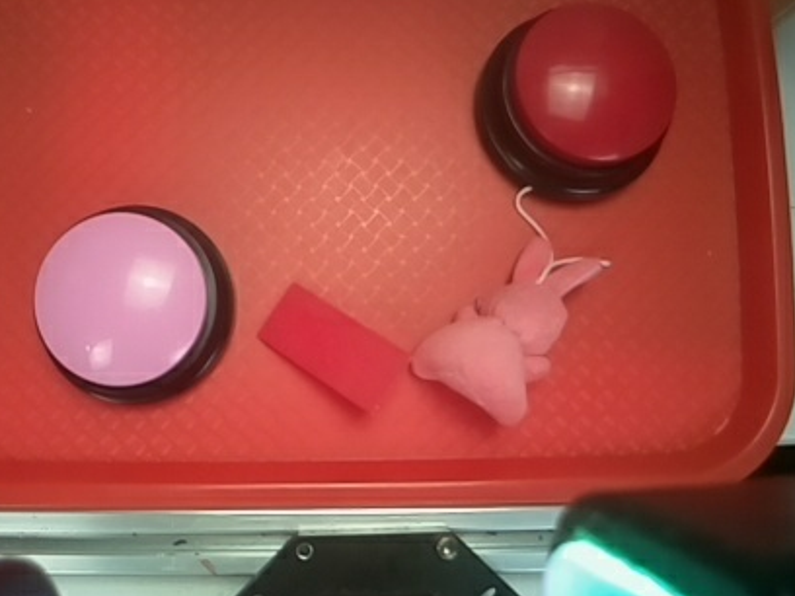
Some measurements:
the pink button at x=121, y=279 physical width - 0.069 m
camera-nearest of the textured tray and the pink button at x=121, y=279 - The pink button
